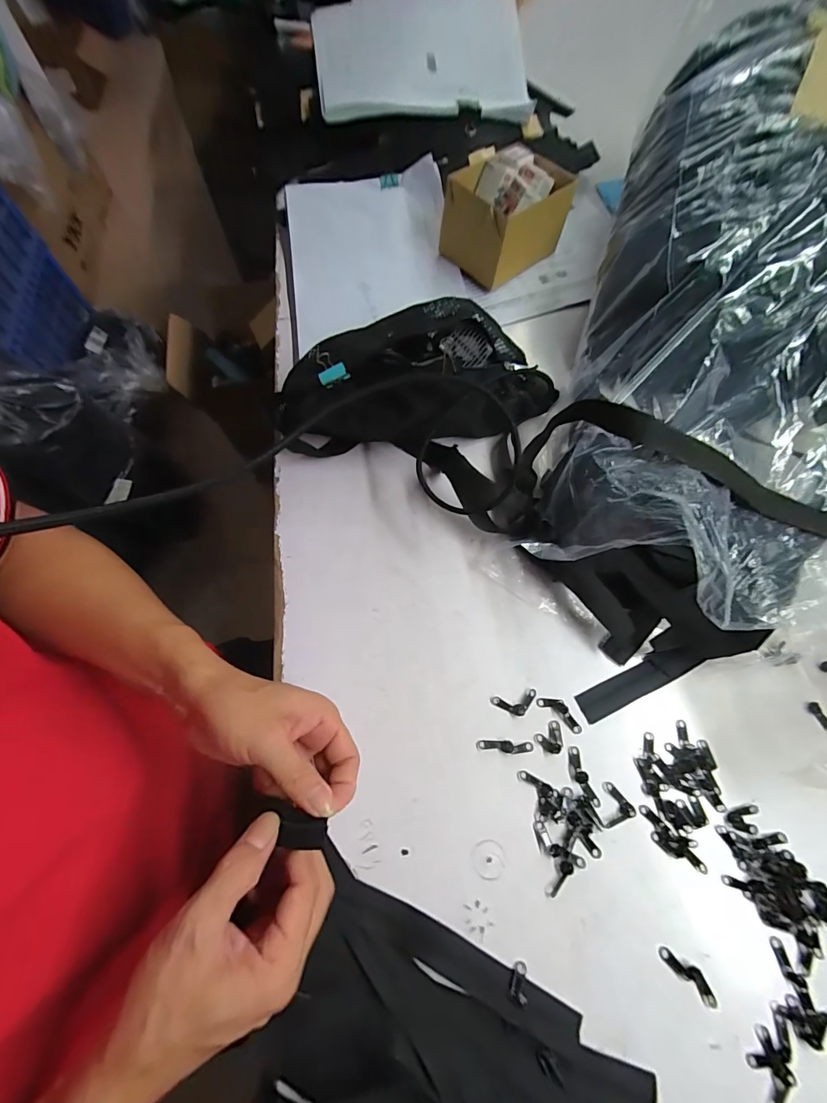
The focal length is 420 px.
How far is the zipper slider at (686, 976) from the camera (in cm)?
29.7
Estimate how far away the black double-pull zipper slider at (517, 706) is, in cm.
36.3
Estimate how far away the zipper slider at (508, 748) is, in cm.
35.1
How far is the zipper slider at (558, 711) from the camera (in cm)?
36.0
